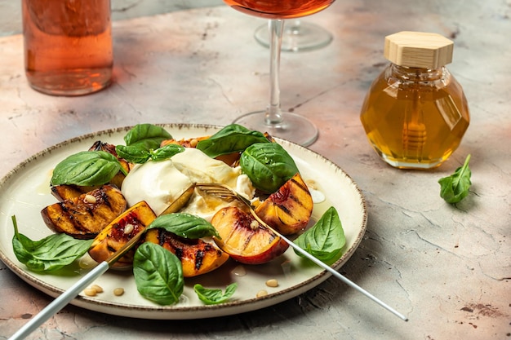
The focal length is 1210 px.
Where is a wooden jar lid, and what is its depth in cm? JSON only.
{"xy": [418, 50], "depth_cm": 94.4}
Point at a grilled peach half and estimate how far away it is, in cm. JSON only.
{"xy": [189, 252], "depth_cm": 79.8}
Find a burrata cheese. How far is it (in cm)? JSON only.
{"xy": [179, 178], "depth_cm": 86.8}
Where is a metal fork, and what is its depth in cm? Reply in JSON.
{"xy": [244, 200], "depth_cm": 86.0}
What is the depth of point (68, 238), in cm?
81.7
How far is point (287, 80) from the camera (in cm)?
121.1
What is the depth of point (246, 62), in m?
1.252
